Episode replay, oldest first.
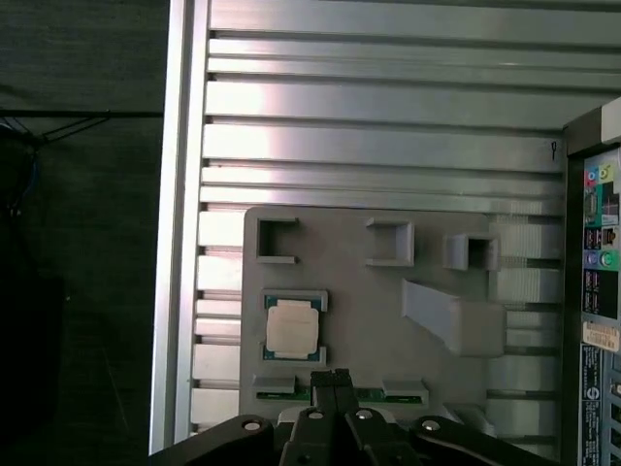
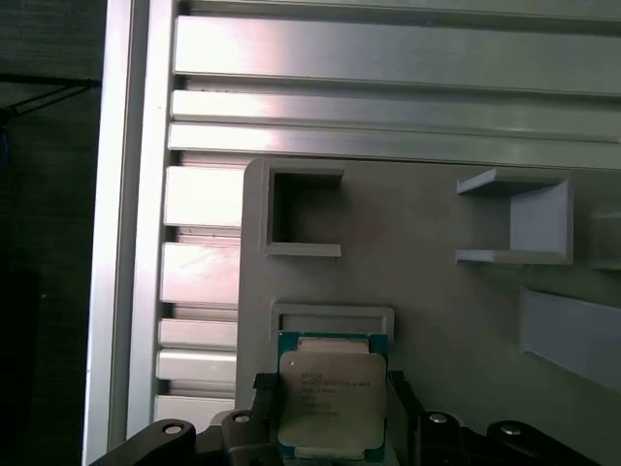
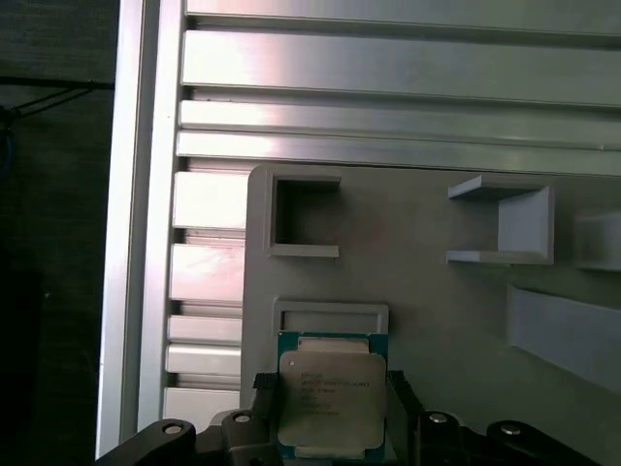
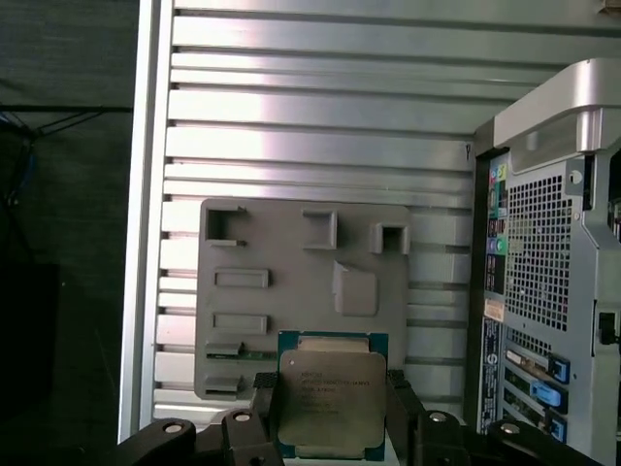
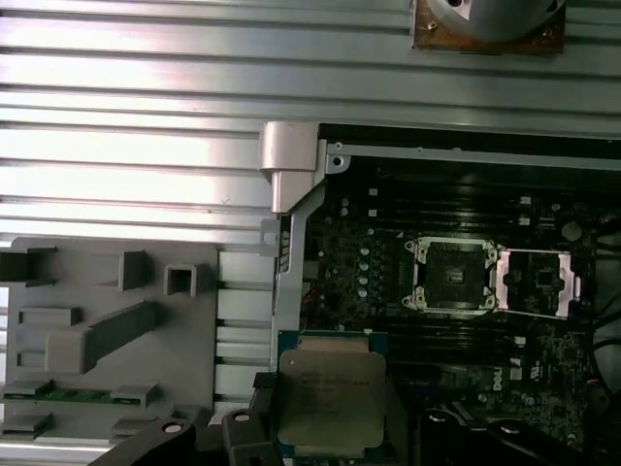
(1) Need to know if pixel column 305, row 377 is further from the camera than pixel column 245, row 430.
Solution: Yes
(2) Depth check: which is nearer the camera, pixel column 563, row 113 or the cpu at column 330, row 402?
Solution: The cpu at column 330, row 402
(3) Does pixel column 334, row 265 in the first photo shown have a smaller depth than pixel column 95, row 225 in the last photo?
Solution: Yes
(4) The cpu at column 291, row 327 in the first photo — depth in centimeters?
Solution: Roughly 32.4 centimetres
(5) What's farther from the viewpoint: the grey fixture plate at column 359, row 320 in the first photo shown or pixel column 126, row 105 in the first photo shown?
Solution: Pixel column 126, row 105 in the first photo shown
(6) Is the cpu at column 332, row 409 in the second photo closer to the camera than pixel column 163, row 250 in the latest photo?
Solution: Yes
